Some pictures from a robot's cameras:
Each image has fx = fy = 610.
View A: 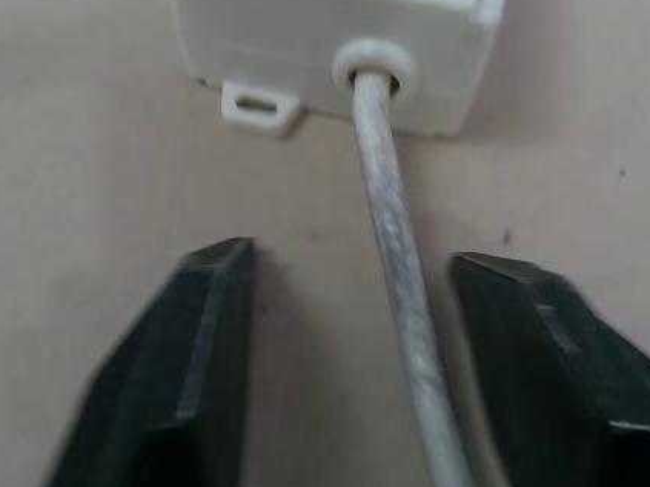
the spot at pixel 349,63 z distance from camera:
11.3 centimetres.
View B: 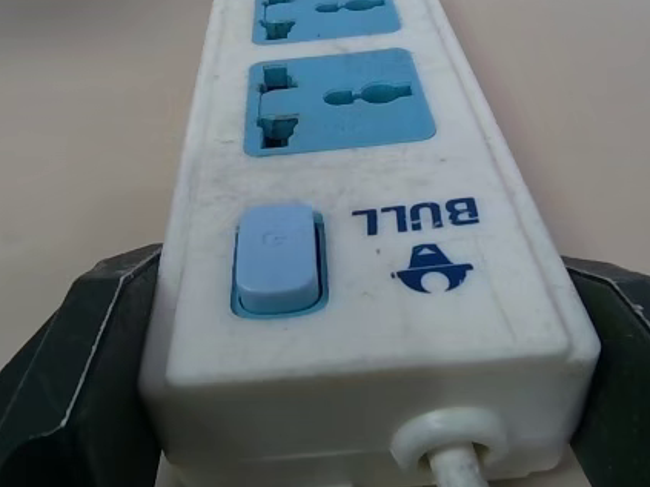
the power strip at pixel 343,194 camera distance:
8.9 centimetres.
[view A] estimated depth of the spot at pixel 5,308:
10.6 centimetres.
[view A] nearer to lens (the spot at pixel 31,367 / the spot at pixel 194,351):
The spot at pixel 194,351.
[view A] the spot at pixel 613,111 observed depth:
13.6 centimetres.
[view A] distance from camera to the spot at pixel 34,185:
11.8 centimetres.
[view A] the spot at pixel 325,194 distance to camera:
12.2 centimetres.
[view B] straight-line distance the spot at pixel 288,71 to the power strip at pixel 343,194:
3.8 centimetres.
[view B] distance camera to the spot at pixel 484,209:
8.5 centimetres.
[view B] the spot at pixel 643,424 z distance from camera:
6.9 centimetres.
